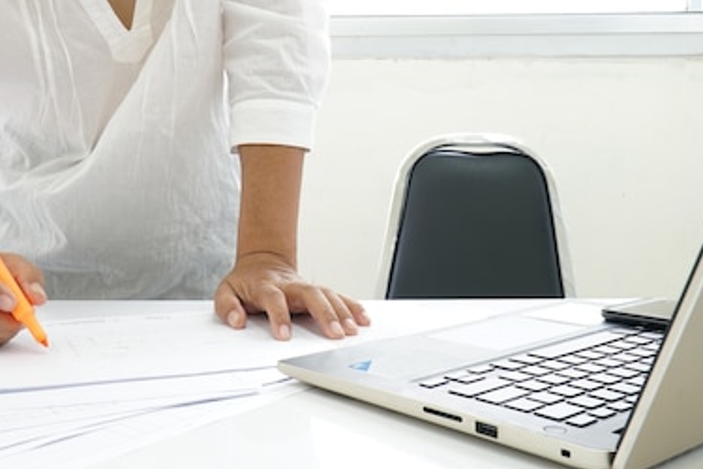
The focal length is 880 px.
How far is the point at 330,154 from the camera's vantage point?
196 centimetres

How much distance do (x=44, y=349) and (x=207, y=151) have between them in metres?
0.43

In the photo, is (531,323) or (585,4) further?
(585,4)

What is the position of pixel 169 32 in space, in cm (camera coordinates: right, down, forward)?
(-20, -22, 96)

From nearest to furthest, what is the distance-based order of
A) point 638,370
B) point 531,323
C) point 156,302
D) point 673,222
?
point 638,370 < point 531,323 < point 156,302 < point 673,222

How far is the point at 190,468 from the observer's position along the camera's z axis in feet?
1.48

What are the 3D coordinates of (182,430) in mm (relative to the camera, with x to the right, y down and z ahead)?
(-96, 111, 506)

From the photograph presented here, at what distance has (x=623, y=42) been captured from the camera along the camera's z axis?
1.97 meters

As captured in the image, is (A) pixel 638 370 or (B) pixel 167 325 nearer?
(A) pixel 638 370

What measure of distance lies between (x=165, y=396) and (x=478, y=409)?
20cm

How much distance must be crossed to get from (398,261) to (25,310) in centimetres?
75

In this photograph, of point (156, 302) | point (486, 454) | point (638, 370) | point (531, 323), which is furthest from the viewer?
point (156, 302)

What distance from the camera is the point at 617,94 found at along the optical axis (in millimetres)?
1941

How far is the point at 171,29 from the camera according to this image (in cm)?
96

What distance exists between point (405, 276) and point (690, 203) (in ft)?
3.00

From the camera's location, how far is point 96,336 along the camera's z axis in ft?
2.37

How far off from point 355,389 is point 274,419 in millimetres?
56

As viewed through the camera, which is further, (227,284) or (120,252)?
(120,252)

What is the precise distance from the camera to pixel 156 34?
984 millimetres

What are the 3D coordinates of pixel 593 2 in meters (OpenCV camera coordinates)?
(0.56, -0.54, 2.09)

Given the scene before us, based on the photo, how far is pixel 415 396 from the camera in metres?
0.53

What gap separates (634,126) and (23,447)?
171 centimetres

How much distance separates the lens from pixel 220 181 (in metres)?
1.08
